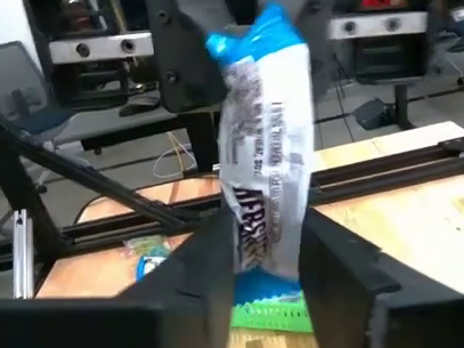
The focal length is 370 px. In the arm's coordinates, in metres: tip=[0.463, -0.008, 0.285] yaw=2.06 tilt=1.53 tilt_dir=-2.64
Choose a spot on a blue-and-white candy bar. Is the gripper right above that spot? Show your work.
Blue-and-white candy bar: at (260, 169)
Spot straight below the gripper: (269, 219)
Gap right in the image ~ 0.000 m
Gap up in the image ~ -0.004 m
Image right, in the arm's axes = (cos(yaw), sin(yaw)) = (cos(2.06), sin(2.06)) = (-0.470, 0.883)
Image up, in the arm's axes = (-sin(yaw), cos(yaw)) = (-0.883, -0.470)
Move = gap right * image right + gap up * image up = 0.000 * (-0.470, 0.883) + (-0.004) * (-0.883, -0.470) = (0.004, 0.002) m
New position = tip + move = (0.463, -0.008) + (0.004, 0.002) = (0.467, -0.006) m
Length of the move = sqrt(0.004**2 + 0.002**2) = 0.004 m
Lined up (within 0.02 m)? 0.004 < 0.02, so yes
